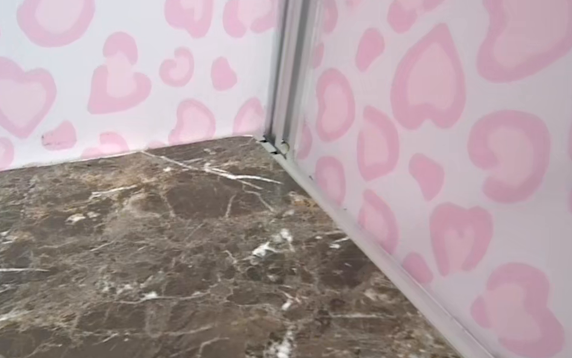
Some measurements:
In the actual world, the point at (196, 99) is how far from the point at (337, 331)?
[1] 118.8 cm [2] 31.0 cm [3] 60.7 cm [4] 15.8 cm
2
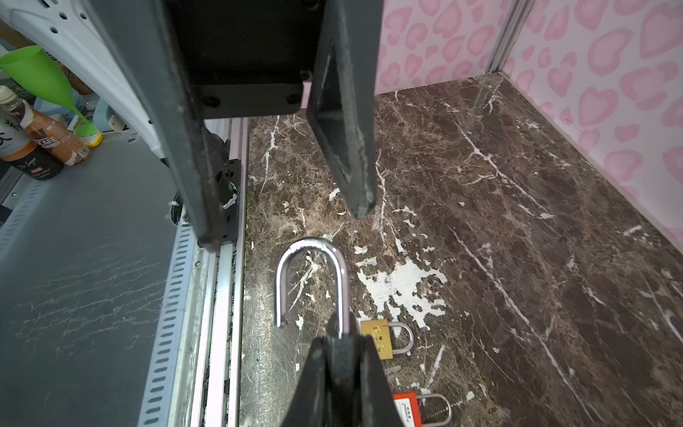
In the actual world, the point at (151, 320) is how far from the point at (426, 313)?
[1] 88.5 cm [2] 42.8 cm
2
